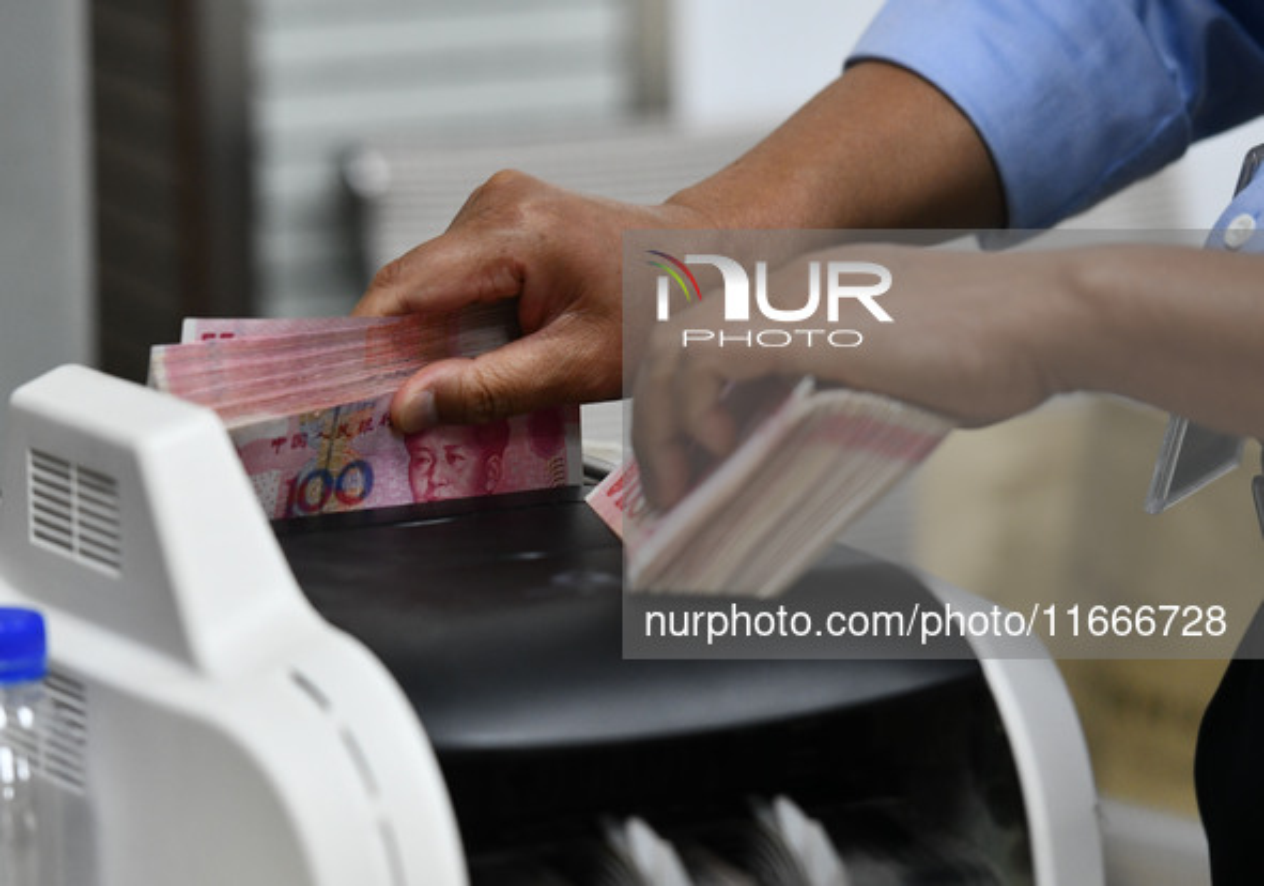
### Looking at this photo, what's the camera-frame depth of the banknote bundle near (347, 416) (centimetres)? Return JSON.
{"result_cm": 94.0}

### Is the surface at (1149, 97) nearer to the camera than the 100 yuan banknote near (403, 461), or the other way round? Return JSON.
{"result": "100 yuan banknote near (403, 461)"}

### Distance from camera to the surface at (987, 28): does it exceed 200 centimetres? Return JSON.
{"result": false}

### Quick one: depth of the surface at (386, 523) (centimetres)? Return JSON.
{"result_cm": 95.4}

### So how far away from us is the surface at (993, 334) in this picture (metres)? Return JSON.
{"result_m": 0.788}

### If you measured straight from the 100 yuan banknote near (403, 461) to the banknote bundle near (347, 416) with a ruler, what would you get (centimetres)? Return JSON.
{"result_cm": 3.2}

